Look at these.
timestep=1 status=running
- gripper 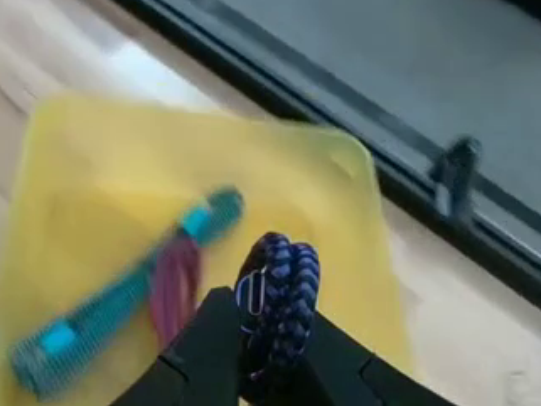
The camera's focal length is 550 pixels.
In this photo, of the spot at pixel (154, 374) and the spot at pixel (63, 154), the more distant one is the spot at pixel (63, 154).
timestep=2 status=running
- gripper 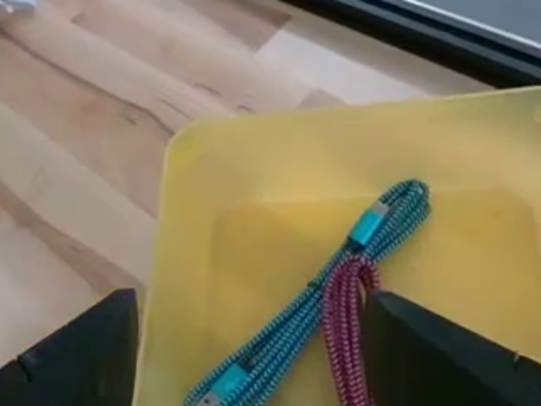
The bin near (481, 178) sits 30 cm from the camera.
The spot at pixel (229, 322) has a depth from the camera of 29 cm.
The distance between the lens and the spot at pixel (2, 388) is 6 cm.
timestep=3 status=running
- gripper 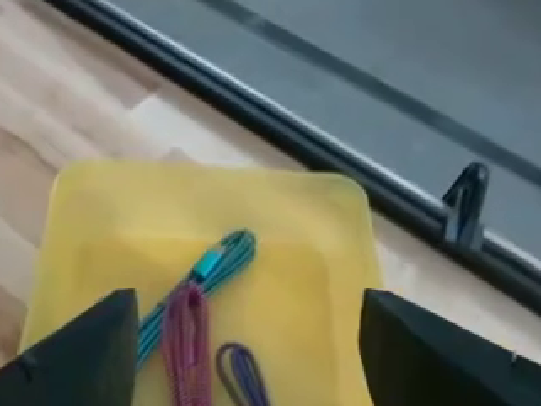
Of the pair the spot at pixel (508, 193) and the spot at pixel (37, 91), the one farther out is the spot at pixel (508, 193).
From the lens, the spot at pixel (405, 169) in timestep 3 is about 172 cm away.
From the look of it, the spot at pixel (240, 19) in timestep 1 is 197 cm from the camera.
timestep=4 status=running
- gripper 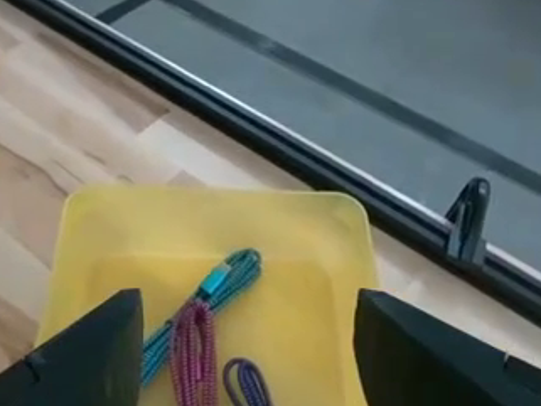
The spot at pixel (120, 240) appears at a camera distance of 38 cm.
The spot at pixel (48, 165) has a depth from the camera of 42 cm.
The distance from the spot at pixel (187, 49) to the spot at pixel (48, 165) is 166 cm.
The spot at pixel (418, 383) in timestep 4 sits 9 cm from the camera.
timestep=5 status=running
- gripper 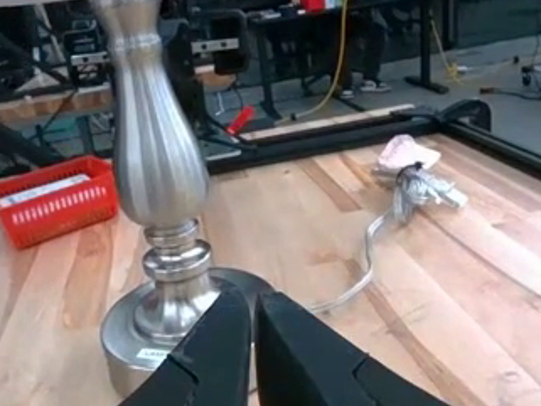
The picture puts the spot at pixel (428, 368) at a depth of 35 cm.
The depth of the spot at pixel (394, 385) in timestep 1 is 7 cm.
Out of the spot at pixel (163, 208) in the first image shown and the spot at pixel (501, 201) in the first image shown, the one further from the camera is the spot at pixel (501, 201) in the first image shown.
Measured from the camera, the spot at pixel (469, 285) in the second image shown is 28 cm away.
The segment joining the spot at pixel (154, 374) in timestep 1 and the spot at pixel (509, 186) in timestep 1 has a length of 197 cm.
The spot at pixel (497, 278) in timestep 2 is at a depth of 28 cm.
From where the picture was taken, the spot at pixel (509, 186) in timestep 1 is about 187 cm away.
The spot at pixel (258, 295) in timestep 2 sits 29 cm from the camera.
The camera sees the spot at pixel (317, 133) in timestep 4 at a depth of 180 cm.
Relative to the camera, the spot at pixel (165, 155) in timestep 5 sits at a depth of 31 cm.
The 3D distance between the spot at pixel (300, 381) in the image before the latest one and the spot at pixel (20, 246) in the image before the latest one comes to 22 cm.
